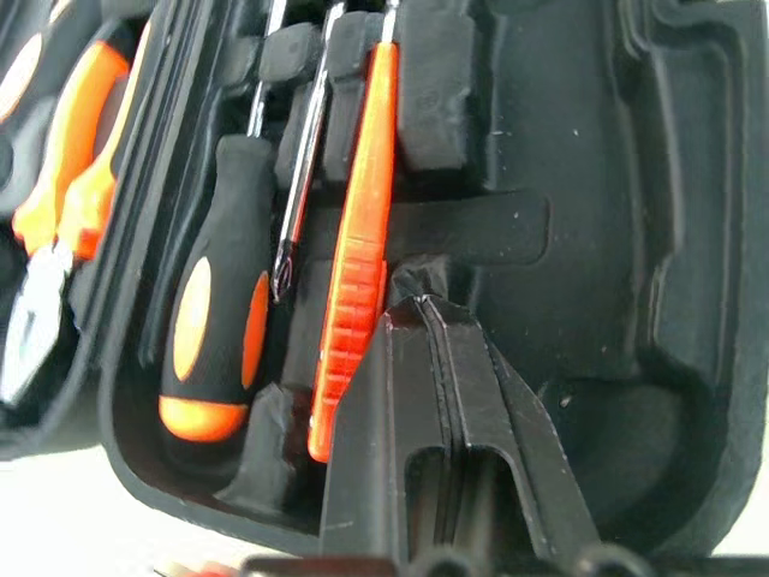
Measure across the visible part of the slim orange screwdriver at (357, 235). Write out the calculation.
Actual size: about 1.1 cm
Edge pixels: (339, 232), (388, 240)
Apparent size = sqrt((388 - 339)^2 + (240 - 232)^2) = 50 px
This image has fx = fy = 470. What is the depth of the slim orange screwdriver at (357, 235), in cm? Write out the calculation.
Depth = focal length * actual size / apparent size = 470 * 1.1 / 50 = 10.3 cm
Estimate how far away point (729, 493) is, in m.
0.07
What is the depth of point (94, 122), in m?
0.18
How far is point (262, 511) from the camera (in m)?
0.10
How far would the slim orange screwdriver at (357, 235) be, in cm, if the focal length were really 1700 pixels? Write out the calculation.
Depth = focal length * actual size / apparent size = 1700 * 1.1 / 50 = 37.4 cm
